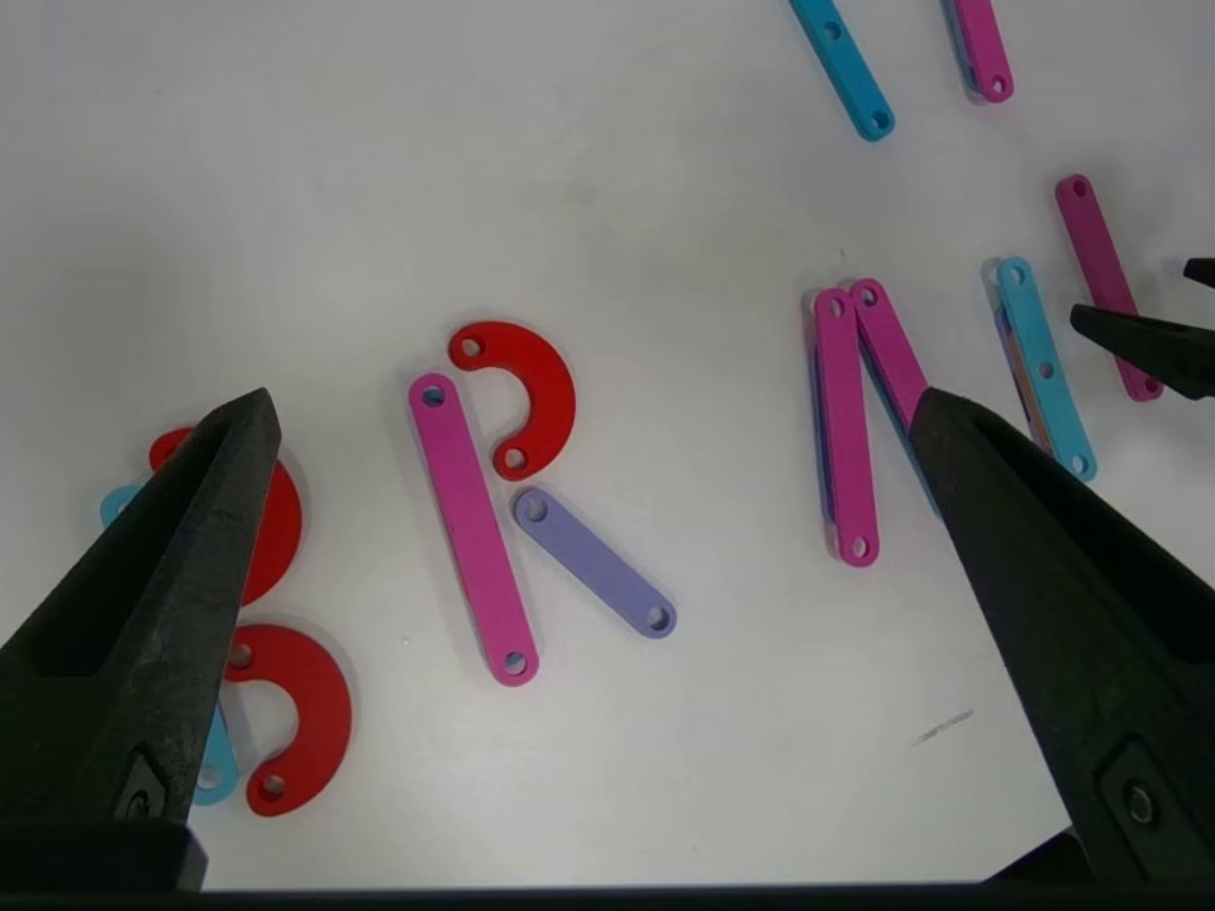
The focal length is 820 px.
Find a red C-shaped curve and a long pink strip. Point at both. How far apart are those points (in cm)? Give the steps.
Red C-shaped curve: at (491, 343), depth: about 34.8 cm
Long pink strip: at (846, 453), depth: about 37.6 cm
Offset across the image: about 16.8 cm
Depth offset = 37.6 - 34.8 = 2.8 cm
Straight-line distance = sqrt(offset across the image^2 + depth offset^2) = sqrt(16.8^2 + 2.8^2) = 17.0 cm
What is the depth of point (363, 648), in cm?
32.6
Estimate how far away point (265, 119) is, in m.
0.341
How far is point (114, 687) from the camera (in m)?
0.076
